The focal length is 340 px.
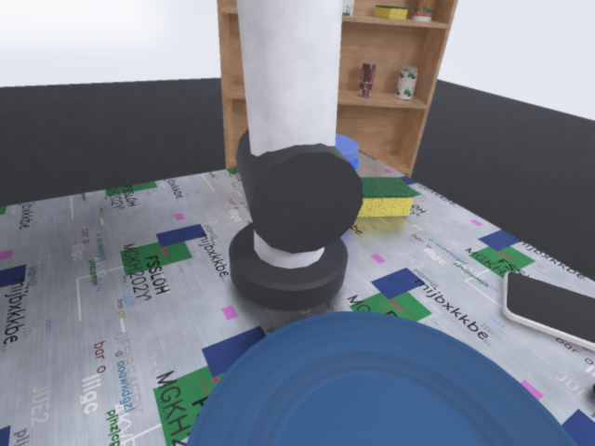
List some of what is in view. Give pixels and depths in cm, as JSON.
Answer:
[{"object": "sponge", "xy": [385, 197], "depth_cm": 47.8}]

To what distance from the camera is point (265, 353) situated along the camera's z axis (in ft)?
0.91

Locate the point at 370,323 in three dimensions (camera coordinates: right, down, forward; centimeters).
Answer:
(6.6, 9.1, 31.0)

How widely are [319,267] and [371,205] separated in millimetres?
176

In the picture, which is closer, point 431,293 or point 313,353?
point 313,353

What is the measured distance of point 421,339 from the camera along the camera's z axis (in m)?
0.30

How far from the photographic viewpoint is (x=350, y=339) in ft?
0.98

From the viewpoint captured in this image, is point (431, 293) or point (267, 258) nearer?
point (267, 258)

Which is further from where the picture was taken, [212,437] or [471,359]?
[471,359]

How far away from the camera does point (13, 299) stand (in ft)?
1.08

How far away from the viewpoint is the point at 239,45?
1.41 metres

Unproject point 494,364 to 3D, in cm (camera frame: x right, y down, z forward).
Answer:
(16.0, 11.5, 28.0)

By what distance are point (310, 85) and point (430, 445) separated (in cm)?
26.7

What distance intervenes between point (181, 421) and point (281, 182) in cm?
18.8

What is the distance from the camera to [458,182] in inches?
85.89

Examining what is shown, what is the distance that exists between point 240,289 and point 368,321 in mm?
129

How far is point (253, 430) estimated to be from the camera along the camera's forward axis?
23.5 cm

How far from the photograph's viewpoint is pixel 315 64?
0.783ft
